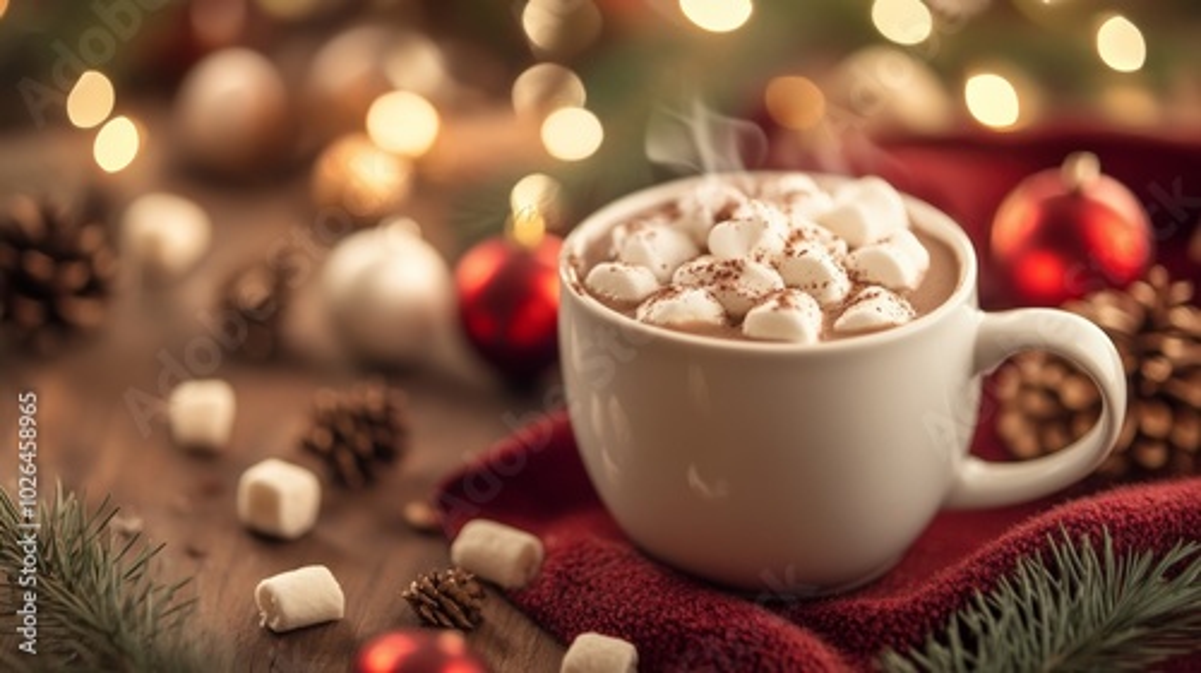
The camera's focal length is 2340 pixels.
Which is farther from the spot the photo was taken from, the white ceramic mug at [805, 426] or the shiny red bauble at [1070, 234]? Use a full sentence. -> Of the white ceramic mug at [805, 426] and the shiny red bauble at [1070, 234], the more remote from the camera is the shiny red bauble.
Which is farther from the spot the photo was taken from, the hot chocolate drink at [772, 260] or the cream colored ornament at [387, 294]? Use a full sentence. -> Of the hot chocolate drink at [772, 260] and the cream colored ornament at [387, 294], the more remote from the camera is the cream colored ornament.
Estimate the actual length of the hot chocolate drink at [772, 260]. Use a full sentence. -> At its longest, the hot chocolate drink at [772, 260] measures roughly 9.6 cm.
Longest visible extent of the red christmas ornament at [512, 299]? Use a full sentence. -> The object referred to as the red christmas ornament at [512, 299] is roughly 4.9 cm long.
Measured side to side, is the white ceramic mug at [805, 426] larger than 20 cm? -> no
